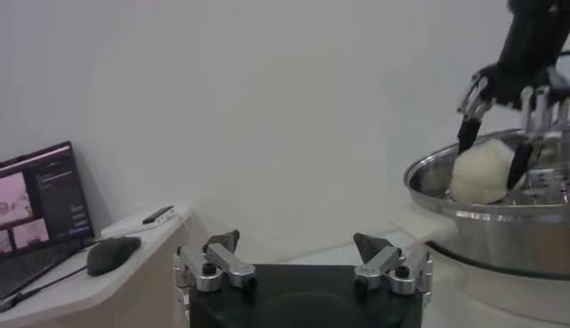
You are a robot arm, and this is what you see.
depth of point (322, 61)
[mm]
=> 658 mm
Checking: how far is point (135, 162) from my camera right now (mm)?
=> 732 mm
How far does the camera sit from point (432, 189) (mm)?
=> 473 mm
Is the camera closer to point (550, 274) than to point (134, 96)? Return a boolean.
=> True
